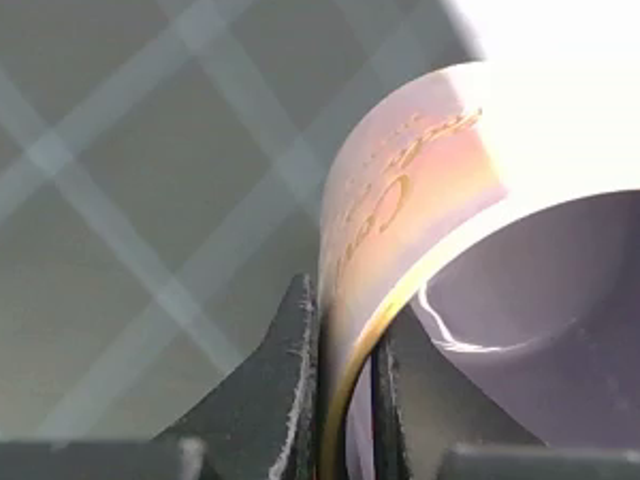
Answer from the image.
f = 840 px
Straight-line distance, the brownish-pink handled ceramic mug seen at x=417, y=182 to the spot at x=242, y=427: five centimetres.
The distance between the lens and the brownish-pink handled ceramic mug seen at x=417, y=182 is twelve centimetres.
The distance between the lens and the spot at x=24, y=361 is forty centimetres.
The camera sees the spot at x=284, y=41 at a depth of forty-nine centimetres.
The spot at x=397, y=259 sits eleven centimetres from the camera.
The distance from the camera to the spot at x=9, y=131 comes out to thirty-nine centimetres.
